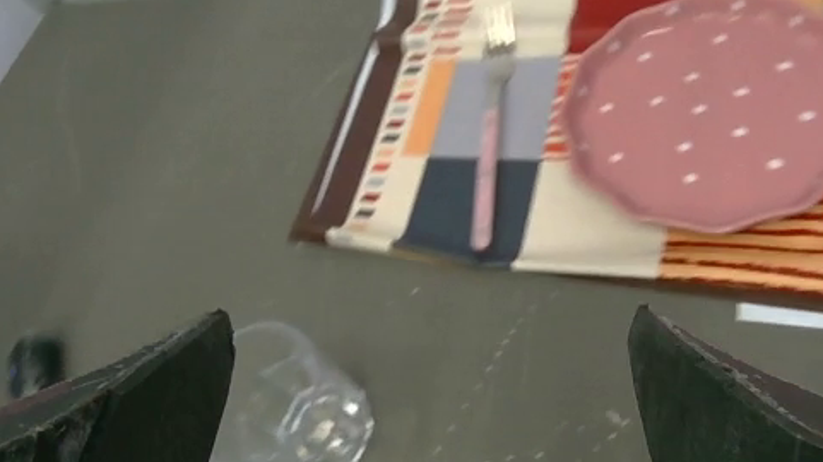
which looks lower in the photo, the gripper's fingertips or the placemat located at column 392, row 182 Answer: the gripper's fingertips
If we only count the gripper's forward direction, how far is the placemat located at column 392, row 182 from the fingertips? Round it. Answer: 29 centimeters
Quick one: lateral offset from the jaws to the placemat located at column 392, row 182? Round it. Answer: left: 4 centimeters
